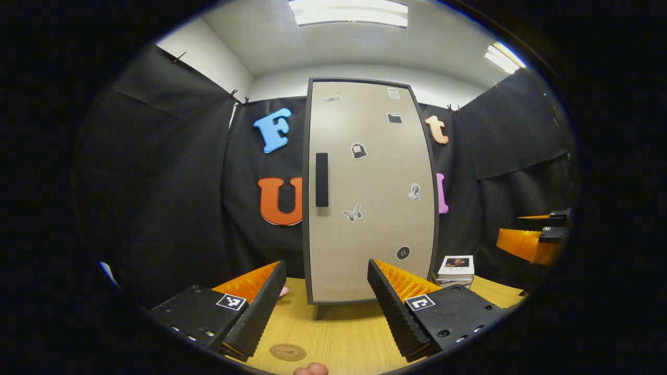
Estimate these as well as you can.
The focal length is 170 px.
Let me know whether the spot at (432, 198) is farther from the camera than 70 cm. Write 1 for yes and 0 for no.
0
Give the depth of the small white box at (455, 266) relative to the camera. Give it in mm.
About 502 mm
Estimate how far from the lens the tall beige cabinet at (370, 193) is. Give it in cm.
About 40.0 cm
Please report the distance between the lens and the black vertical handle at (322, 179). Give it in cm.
About 39.0 cm
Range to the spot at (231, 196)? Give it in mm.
About 862 mm
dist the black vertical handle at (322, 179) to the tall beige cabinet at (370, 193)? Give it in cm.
About 12.4 cm
